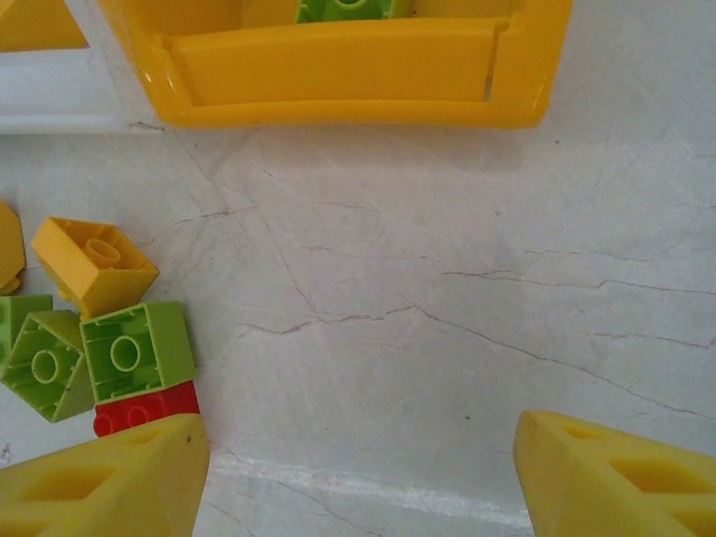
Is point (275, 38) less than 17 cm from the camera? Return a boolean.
true

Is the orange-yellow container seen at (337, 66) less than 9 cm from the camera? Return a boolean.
false

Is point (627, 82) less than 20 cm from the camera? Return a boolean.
true

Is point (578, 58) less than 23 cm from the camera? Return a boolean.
true

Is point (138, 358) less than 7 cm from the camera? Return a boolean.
false

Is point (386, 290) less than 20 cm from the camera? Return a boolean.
true

